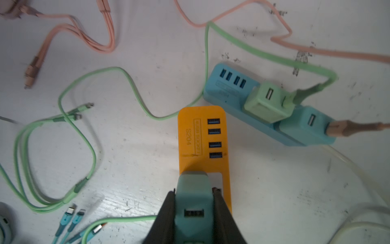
> How far away from the viewer does the orange strip at (189, 143) sit? Round it.
0.13 m
> How far away from the viewer does the teal adapter at (194, 202) sit? Round it.
0.08 m
> How far away from the viewer does the surface at (45, 138) sit? Round it.
0.22 m
> How far away from the viewer does the surface at (83, 32) sit? Round it.
0.24 m
> How far away from the viewer does the surface at (45, 109) sit? Round it.
0.22 m
> How far away from the viewer does the surface at (341, 103) sit? Round it.
0.22 m
